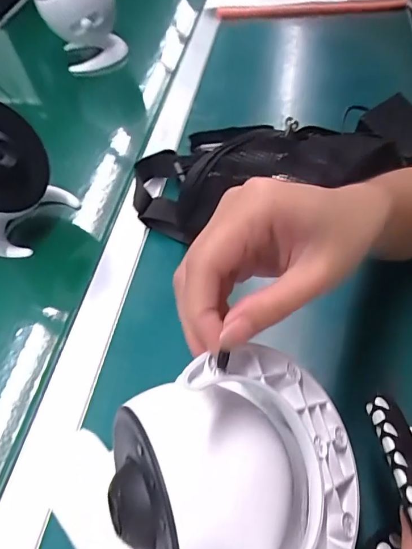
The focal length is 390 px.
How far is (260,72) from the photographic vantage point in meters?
0.71

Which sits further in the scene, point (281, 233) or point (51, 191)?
point (51, 191)

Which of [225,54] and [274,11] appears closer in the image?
[225,54]

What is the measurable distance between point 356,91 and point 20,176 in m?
0.87

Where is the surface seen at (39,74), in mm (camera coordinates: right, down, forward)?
(-355, -423, 1059)

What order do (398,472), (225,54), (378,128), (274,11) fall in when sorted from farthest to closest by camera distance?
(274,11) > (225,54) > (378,128) > (398,472)

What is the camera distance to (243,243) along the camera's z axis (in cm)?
16.4

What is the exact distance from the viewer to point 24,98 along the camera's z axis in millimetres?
1109

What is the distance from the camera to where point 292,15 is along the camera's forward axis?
33.08 inches

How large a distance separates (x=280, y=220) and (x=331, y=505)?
0.14 m

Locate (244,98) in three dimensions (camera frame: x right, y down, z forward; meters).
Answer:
(0.075, -0.269, 0.699)

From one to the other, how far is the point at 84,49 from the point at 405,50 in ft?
2.24

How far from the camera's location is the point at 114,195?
52.1cm

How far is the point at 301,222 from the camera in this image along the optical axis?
168 millimetres

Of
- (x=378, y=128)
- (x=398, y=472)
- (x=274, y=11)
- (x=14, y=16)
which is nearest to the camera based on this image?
(x=398, y=472)

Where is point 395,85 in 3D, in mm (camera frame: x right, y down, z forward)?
(484, -450, 1017)

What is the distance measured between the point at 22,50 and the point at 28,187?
26.61 inches

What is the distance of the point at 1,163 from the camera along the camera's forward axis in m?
0.45

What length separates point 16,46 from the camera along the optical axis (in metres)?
1.00

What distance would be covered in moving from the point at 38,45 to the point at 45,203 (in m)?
0.60

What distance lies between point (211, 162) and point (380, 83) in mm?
814

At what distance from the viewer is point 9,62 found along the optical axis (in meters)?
1.03

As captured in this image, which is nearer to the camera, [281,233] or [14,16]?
[281,233]
